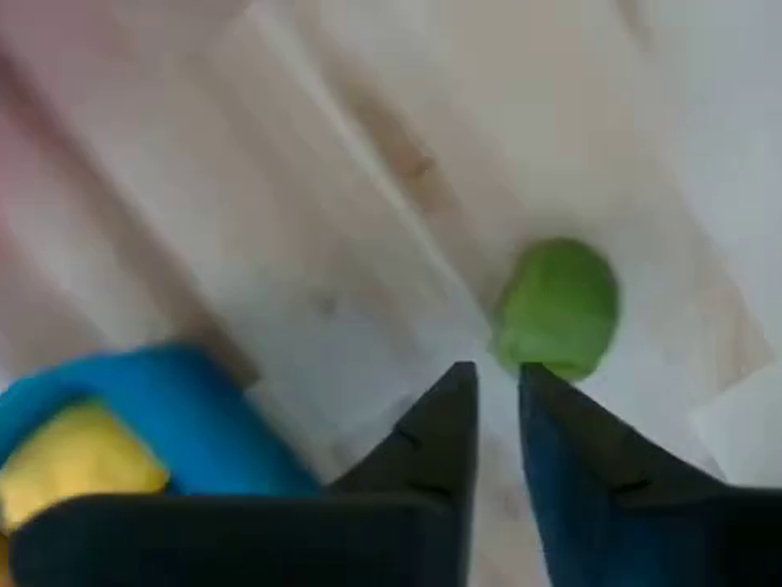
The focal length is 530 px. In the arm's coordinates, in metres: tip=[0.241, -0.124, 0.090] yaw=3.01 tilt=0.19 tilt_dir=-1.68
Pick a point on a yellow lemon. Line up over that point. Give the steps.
Yellow lemon: at (75, 462)
Where the gripper would land: (482, 306)
Error right in the image: about -0.127 m
Error up in the image: about -0.038 m
Image right, in the arm's axes = (cos(yaw), sin(yaw)) = (cos(3.01), sin(3.01)) = (-0.991, 0.131)
Image up, in the arm's axes = (-sin(yaw), cos(yaw)) = (-0.131, -0.991)
Move = error right * image right + error up * image up = -0.127 * (-0.991, 0.131) + (-0.038) * (-0.131, -0.991) = (0.131, 0.021) m
Goal = tip + move = (0.241, -0.124) + (0.131, 0.021) = (0.372, -0.103) m
Distance to move = sqrt(0.131^2 + 0.021^2) = 0.133 m
Lined up before moving (within 0.02 m)? 0.133 >= 0.02, so no
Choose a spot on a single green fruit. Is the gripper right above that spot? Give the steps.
Single green fruit: at (557, 307)
Where the gripper would land: (482, 306)
Error right in the image: about 0.022 m
Error up in the image: about 0.006 m
Image right, in the arm's axes = (cos(yaw), sin(yaw)) = (cos(3.01), sin(3.01)) = (-0.991, 0.131)
Image up, in the arm's axes = (-sin(yaw), cos(yaw)) = (-0.131, -0.991)
Move = error right * image right + error up * image up = 0.022 * (-0.991, 0.131) + 0.006 * (-0.131, -0.991) = (-0.023, -0.003) m
Goal = tip + move = (0.241, -0.124) + (-0.023, -0.003) = (0.218, -0.127) m
Distance to move = sqrt((-0.023)^2 + (-0.003)^2) = 0.023 m
Lined up (within 0.02 m)? 0.023 >= 0.02, so no
